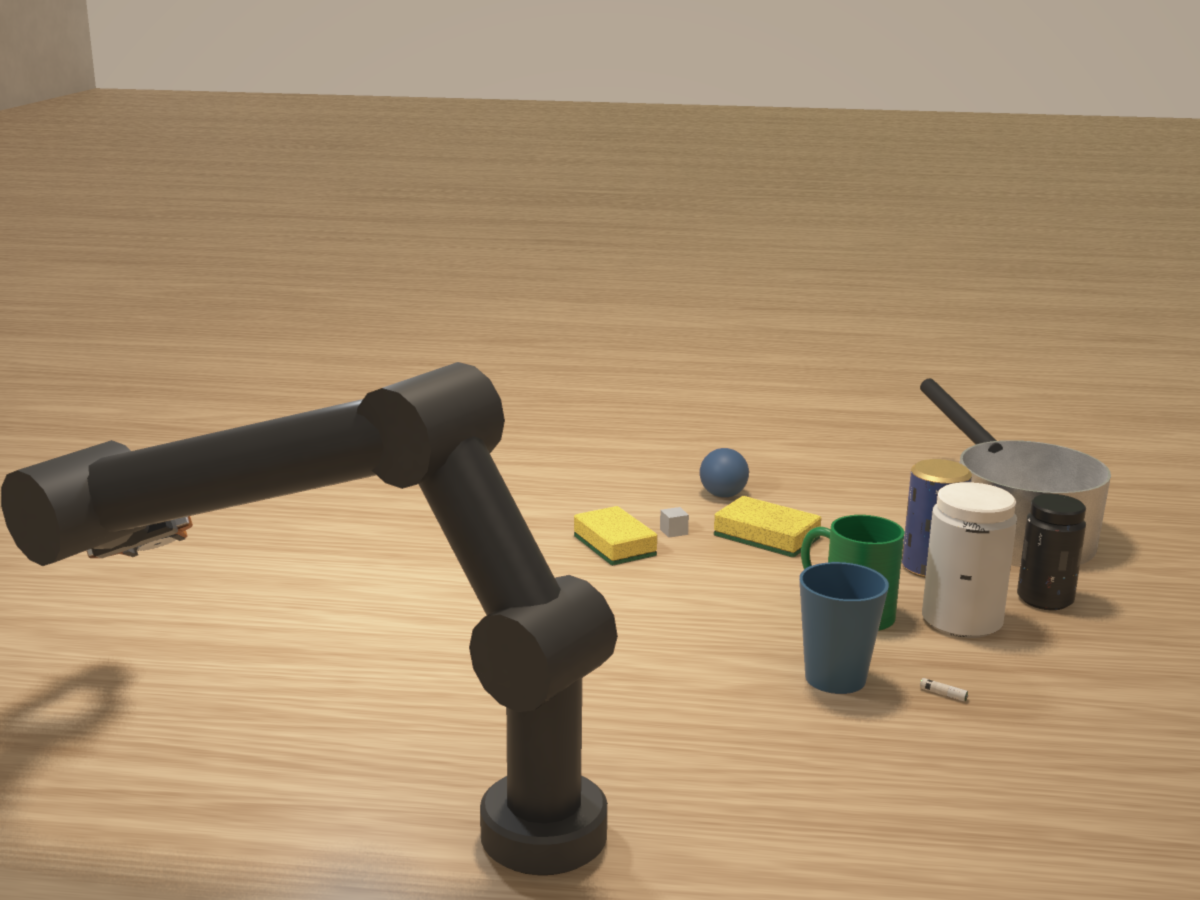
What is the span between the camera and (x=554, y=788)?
104.4 cm

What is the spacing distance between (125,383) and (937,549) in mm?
1339

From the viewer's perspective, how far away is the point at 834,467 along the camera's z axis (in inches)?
73.34

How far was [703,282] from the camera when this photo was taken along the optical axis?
9.310 feet

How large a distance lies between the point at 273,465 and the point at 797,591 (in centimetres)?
68.3

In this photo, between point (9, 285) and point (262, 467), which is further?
point (9, 285)

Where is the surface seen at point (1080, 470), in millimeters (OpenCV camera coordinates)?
(579, 25, 1662)

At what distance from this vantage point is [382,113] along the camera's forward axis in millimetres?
5344

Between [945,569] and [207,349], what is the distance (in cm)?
141.4

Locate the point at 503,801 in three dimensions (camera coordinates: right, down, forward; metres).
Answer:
(-0.076, 0.275, 1.079)

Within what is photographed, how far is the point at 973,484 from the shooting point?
1.427m

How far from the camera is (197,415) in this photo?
202.2 cm

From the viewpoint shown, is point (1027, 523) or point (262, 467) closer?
point (262, 467)

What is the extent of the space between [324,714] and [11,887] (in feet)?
1.016

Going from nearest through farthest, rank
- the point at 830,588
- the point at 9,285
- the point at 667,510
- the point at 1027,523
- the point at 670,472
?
the point at 830,588 < the point at 1027,523 < the point at 667,510 < the point at 670,472 < the point at 9,285

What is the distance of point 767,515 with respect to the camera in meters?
1.631

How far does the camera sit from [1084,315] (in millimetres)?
2634
